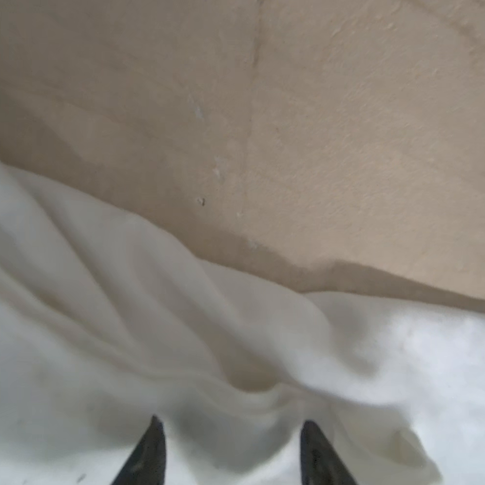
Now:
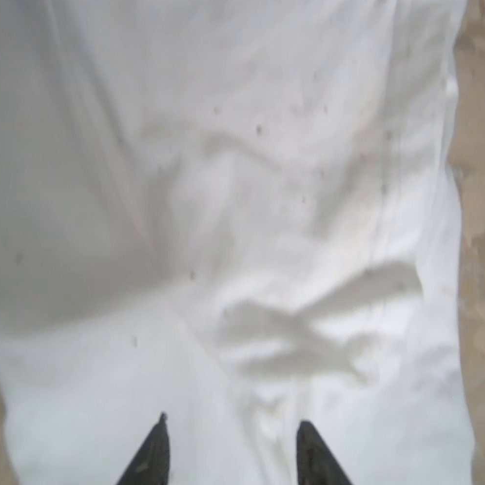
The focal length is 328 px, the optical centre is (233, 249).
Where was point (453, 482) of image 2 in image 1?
out of view
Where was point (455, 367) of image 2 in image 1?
out of view
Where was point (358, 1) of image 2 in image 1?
out of view
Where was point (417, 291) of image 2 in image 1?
out of view
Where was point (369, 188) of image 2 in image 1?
out of view
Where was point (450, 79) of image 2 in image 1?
out of view
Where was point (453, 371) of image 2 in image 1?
out of view
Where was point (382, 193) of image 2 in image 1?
out of view
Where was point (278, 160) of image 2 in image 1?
out of view
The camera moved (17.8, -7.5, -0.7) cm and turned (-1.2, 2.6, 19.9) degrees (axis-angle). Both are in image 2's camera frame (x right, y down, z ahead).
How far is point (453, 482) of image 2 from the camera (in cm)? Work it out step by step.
Same point in image 1: out of view, so can't triangulate
Estimated depth ≈ 18.6 cm
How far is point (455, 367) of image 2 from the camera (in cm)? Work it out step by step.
Same point in image 1: out of view, so can't triangulate
Estimated depth ≈ 18.4 cm
